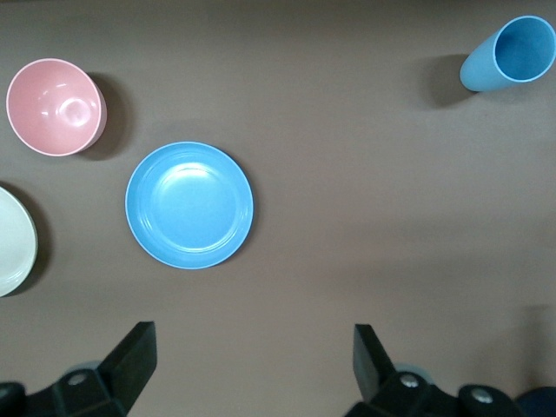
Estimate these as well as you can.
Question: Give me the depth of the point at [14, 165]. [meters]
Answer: 0.538

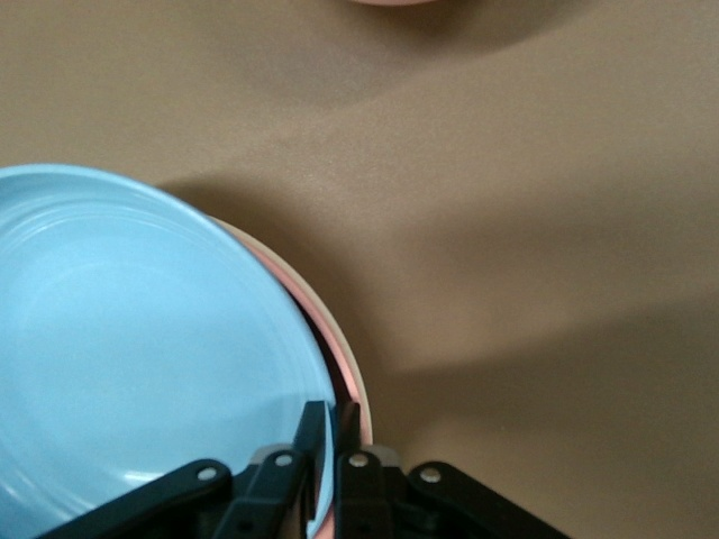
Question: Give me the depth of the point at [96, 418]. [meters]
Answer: 0.186

